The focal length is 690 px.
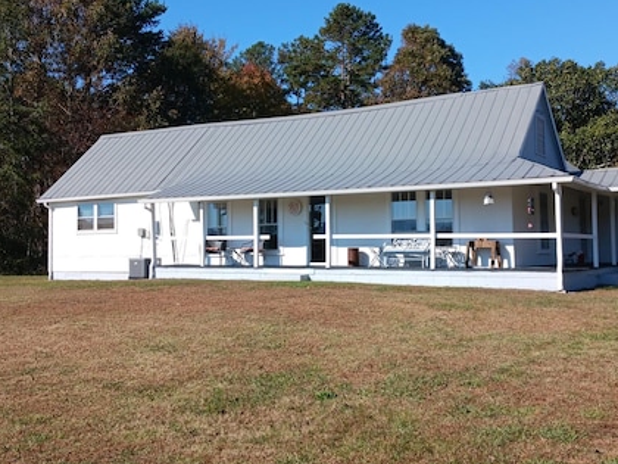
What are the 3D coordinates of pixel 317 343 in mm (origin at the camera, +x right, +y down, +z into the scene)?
(102, 1356, 8330)

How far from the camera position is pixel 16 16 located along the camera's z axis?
31.8m

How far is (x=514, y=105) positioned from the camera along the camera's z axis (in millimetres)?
18500

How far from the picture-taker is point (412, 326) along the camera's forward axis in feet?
31.2

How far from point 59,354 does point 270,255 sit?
11821mm

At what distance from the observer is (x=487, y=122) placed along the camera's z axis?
722 inches

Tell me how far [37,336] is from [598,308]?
28.0 ft

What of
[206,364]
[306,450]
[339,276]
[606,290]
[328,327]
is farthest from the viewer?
[339,276]

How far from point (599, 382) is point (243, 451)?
3.46 meters

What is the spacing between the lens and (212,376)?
6.82 metres

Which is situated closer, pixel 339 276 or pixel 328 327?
pixel 328 327

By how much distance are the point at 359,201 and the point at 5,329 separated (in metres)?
10.2

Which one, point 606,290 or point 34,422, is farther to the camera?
point 606,290

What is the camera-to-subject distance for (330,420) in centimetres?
528

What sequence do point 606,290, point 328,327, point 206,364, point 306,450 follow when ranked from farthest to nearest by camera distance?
point 606,290 > point 328,327 > point 206,364 > point 306,450

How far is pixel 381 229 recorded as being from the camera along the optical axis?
17.9 meters

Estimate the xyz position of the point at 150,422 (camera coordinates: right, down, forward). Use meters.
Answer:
(-1.22, 1.47, 5.41)

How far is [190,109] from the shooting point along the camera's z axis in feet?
119

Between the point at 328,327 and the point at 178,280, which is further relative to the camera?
the point at 178,280

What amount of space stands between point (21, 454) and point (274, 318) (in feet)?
18.9

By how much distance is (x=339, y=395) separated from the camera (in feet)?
19.6

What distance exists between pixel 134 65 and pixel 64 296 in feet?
73.7

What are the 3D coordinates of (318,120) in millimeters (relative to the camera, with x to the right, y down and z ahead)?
(319, -3628, 22225)
